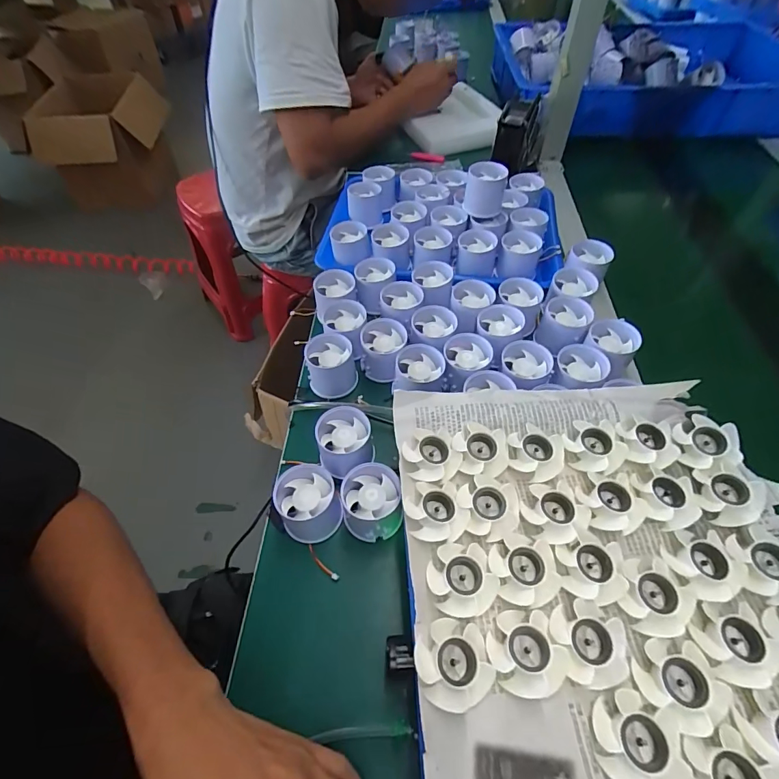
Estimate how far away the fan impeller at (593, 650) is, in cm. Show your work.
Endpoints: (590, 602), (590, 689)
Physical size ~ 5.1 cm
Apparent size = 689 - 602 = 87 px
Focal length ~ 420 px
Distance = focal length * physical size / apparent size = 420 * 5.1 / 87 = 24.6 cm
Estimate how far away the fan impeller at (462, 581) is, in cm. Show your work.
Endpoints: (461, 545), (461, 618)
Physical size ~ 4.7 cm
Apparent size = 618 - 545 = 73 px
Distance = focal length * physical size / apparent size = 420 * 4.7 / 73 = 27.0 cm
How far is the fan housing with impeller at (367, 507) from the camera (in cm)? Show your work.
Endpoints: (371, 462), (371, 543)
Physical size ~ 7.2 cm
Apparent size = 543 - 462 = 81 px
Distance = focal length * physical size / apparent size = 420 * 7.2 / 81 = 37.3 cm
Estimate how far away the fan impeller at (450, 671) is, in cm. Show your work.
Endpoints: (453, 619), (453, 713)
Physical size ~ 5.4 cm
Apparent size = 713 - 619 = 94 px
Distance = focal length * physical size / apparent size = 420 * 5.4 / 94 = 24.1 cm
